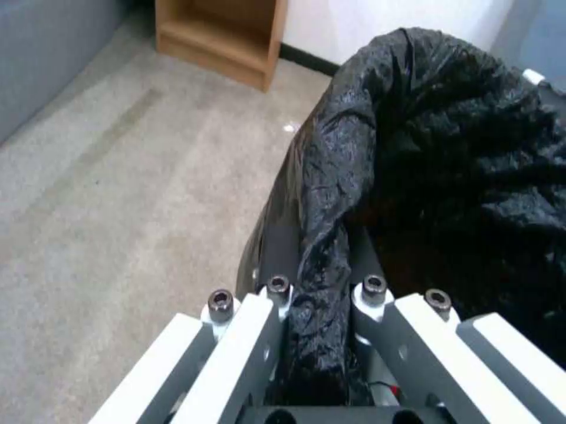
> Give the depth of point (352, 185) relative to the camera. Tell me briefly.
Depth: 114 mm.
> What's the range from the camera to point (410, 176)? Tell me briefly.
The depth is 184 mm.
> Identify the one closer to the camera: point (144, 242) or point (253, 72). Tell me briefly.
Point (144, 242), it seems.
